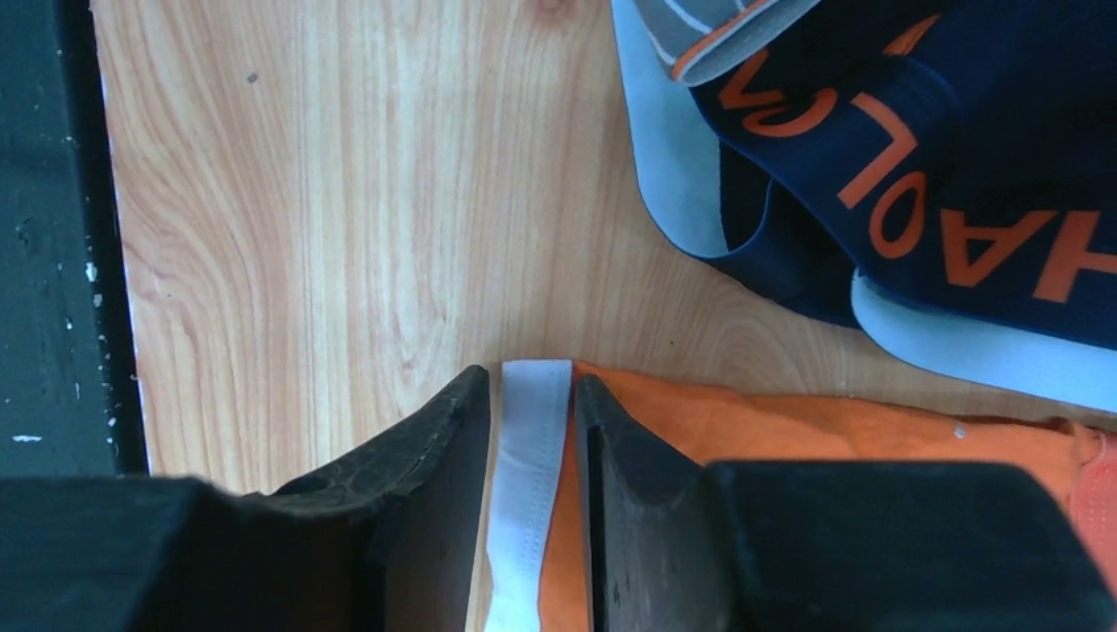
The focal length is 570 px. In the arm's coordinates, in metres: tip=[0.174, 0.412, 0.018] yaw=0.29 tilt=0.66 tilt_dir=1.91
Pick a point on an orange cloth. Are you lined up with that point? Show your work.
Orange cloth: pixel (719, 424)
Where the gripper would land, going straight down: (531, 378)
Error right in the picture ≈ 0.050 m
Error up in the picture ≈ -0.011 m
Picture right, in the arm's axes = (cos(yaw), sin(yaw)) = (cos(0.29), sin(0.29)) = (0.958, 0.286)
Picture up, in the arm's axes = (-sin(yaw), cos(yaw)) = (-0.286, 0.958)
Move = error right * picture right + error up * picture up = 0.050 * (0.958, 0.286) + (-0.011) * (-0.286, 0.958) = (0.051, 0.004) m
New position = tip + move = (0.174, 0.412) + (0.051, 0.004) = (0.225, 0.416) m
Length of the move = sqrt(0.051^2 + 0.004^2) = 0.051 m
Lined up (within 0.02 m)? 0.051 >= 0.02, so no
